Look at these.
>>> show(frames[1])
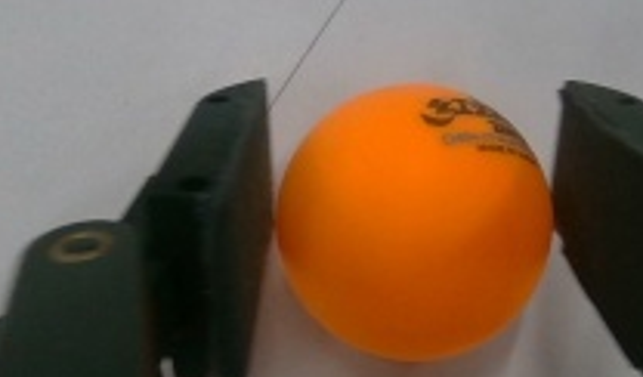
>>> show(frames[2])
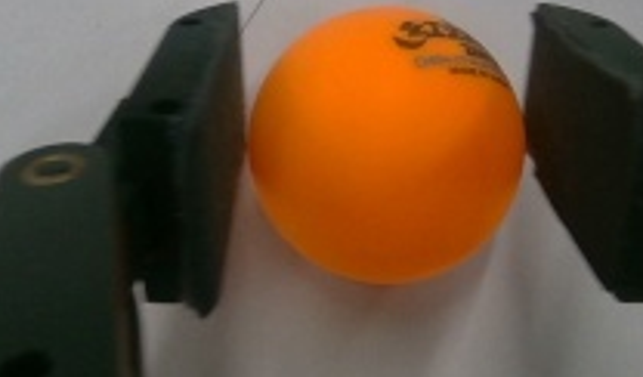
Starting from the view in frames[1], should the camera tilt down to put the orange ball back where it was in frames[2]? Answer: yes
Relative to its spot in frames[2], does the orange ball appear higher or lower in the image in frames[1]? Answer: lower
